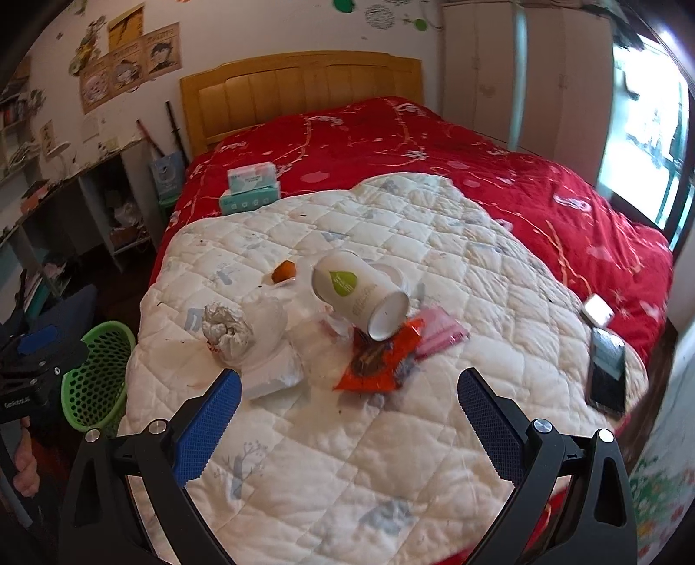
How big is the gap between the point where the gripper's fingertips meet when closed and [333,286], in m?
0.133

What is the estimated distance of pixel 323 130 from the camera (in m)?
1.243

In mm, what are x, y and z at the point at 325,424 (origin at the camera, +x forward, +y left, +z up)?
(235, 21, -123)

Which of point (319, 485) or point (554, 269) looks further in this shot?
point (554, 269)

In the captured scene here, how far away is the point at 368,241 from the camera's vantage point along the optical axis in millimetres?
470

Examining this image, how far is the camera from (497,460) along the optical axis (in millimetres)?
68

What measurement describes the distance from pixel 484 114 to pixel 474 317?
202.4cm

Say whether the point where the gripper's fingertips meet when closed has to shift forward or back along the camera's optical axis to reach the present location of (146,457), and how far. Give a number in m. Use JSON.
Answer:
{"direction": "back", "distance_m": 0.081}

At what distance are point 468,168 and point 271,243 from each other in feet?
2.708

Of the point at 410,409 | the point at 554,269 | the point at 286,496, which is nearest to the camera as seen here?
the point at 286,496

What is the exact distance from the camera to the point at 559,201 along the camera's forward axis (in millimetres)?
687

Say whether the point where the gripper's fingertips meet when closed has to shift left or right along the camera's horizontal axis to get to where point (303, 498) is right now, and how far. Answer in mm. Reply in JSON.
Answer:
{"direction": "left", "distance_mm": 38}

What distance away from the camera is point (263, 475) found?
7.53 inches

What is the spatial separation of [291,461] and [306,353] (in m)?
0.130

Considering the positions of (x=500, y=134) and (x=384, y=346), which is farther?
(x=500, y=134)

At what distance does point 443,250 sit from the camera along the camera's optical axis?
459 millimetres

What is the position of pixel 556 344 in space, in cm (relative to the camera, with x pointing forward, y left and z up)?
(28.4, -29.3, -6.7)

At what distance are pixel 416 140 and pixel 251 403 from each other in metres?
1.395

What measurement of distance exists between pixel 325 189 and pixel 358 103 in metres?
1.274

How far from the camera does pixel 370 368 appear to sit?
9.63 inches

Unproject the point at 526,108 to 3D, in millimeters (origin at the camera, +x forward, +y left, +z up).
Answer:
(1173, -1230, 1284)

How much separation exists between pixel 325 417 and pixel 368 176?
27.63 inches

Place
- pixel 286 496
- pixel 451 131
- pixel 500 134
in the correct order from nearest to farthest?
1. pixel 286 496
2. pixel 451 131
3. pixel 500 134

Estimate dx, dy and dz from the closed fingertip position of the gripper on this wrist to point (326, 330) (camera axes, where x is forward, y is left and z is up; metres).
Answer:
(0.201, 0.026, -0.006)

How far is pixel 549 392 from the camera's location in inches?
8.75

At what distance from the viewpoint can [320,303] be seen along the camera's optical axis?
36.7 centimetres

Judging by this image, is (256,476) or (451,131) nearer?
(256,476)
